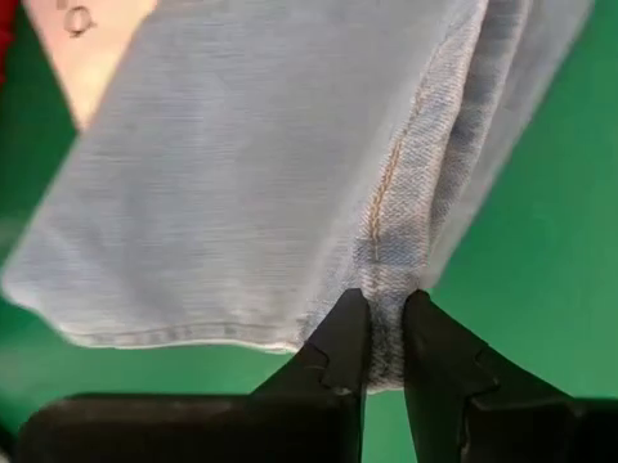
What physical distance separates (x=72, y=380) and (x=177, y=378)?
10.1 cm

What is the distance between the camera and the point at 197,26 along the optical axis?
25.1cm

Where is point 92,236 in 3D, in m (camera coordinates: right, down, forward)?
(-0.131, 0.003, 0.257)

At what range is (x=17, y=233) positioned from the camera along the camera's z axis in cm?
35.3

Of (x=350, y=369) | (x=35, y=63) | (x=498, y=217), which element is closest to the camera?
(x=350, y=369)

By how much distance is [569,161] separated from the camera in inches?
8.51

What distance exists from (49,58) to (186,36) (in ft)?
0.498

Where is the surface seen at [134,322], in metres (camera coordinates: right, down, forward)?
(-0.106, 0.056, 0.259)

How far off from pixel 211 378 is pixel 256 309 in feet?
0.252

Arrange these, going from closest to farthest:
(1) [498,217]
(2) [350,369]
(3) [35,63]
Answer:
(2) [350,369] → (1) [498,217] → (3) [35,63]

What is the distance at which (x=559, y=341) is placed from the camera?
0.735 ft

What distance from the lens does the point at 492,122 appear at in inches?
8.73

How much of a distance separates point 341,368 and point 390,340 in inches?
1.34

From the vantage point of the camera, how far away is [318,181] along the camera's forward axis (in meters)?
0.252

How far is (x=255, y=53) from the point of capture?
24.9cm

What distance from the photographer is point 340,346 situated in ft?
0.234

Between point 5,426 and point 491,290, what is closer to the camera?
point 491,290

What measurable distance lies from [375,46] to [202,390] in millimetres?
255

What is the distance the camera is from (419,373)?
75 millimetres

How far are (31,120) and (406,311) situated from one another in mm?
365

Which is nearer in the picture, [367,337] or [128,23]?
[367,337]

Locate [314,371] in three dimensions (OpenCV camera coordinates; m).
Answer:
(0.001, 0.021, 0.064)

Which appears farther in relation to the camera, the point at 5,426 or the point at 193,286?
the point at 5,426
